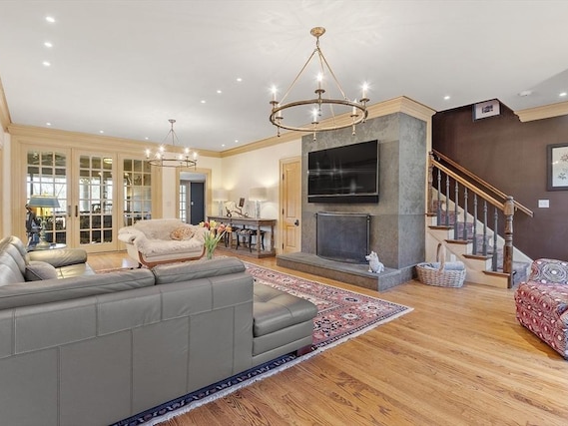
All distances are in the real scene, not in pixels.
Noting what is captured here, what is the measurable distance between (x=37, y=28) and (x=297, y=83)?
267 centimetres

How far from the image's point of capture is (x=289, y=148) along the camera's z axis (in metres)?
6.59

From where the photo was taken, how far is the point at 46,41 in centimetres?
283

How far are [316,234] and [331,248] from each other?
18.0 inches

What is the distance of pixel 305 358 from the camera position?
2.33m

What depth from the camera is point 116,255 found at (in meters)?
6.63

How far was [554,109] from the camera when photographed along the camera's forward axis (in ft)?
15.8

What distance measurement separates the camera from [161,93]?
418 cm

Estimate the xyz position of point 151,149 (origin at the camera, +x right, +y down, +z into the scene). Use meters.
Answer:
(-3.27, -1.57, 7.37)

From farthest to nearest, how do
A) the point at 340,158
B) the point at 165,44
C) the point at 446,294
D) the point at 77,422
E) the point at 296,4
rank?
the point at 340,158 → the point at 446,294 → the point at 165,44 → the point at 296,4 → the point at 77,422

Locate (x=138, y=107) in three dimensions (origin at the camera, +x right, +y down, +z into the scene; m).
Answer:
(-2.31, -1.68, 4.75)

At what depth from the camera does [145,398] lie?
61.8 inches

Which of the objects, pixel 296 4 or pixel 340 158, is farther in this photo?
pixel 340 158

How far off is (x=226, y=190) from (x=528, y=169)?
6.55 meters

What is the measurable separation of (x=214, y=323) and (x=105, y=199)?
21.0 ft

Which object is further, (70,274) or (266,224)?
(266,224)

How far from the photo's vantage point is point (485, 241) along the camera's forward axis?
4.52 metres

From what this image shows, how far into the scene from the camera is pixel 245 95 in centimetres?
429

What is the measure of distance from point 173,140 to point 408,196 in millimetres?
5313

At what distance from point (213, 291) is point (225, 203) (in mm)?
6830

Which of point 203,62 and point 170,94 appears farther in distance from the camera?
point 170,94

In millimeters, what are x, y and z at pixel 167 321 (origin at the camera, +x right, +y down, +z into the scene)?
(-630, 585, 1619)

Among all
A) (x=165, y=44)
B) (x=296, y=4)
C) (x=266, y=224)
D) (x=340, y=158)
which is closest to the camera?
(x=296, y=4)
